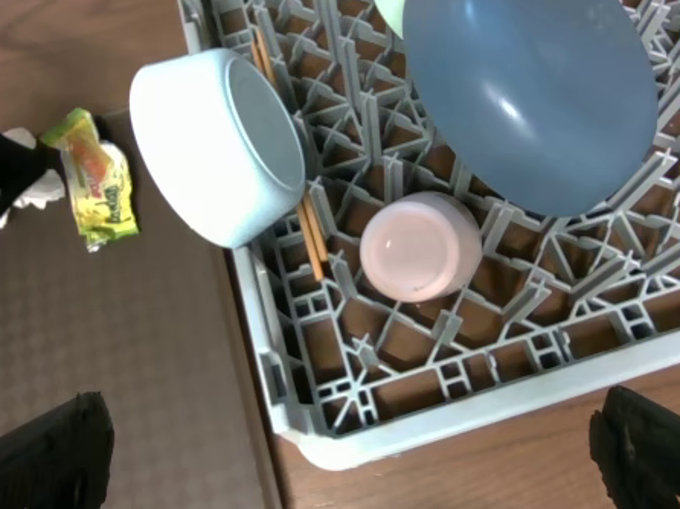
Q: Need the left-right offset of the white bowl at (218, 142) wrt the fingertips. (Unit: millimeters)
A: Something like 65 millimeters to the left.
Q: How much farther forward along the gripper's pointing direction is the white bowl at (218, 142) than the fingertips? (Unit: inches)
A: Close to 7.1 inches.
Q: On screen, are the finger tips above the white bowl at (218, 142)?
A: No.
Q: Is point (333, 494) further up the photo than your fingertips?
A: No.
